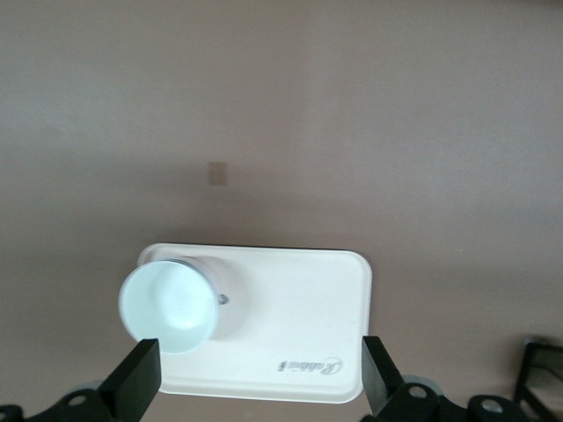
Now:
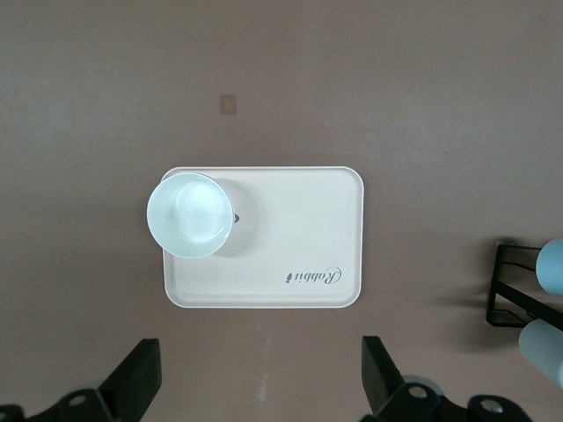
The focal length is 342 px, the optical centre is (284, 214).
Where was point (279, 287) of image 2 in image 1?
[271, 376]
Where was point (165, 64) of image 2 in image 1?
[147, 126]
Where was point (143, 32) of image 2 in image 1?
[123, 90]
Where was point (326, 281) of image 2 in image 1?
[325, 372]
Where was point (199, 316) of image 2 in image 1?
[182, 400]
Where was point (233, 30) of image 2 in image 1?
[225, 89]
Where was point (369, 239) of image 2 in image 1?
[376, 329]
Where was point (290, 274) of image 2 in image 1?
[284, 362]
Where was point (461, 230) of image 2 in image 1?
[484, 325]
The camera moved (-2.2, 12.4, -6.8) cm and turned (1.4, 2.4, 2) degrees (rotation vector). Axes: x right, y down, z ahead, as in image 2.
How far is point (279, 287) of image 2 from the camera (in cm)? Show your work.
Match in image 1: (271, 376)
Lens distortion: small
Corrected for the turn = (271, 376) rotated by (-1.4, -2.4, -2) degrees = (262, 387)
Disparity in y = 387 - 287 = 100 px
Pixels from centre = 387 - 214 = 173 px
Depth = (focal length · move down - pixels from centre · move ahead) / disparity = (342 · 12.4 - 173 · (-6.8)) / 100 = (4240.8 - (-1176.4)) / 100 = 5417.2 / 100 = 54.2 cm
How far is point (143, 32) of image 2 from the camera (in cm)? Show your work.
Match in image 1: (123, 90)
Lens distortion: small
Corrected for the turn = (123, 90) rotated by (-1.4, -2.4, -2) degrees = (102, 103)
Disparity in y = 103 - 32 = 71 px
Pixels from centre = 103 - 214 = -111 px
Depth = (focal length · move down - pixels from centre · move ahead) / disparity = (342 · 12.4 - (-111) · (-6.8)) / 71 = (4240.8 - 754.8) / 71 = 3486 / 71 = 49.1 cm
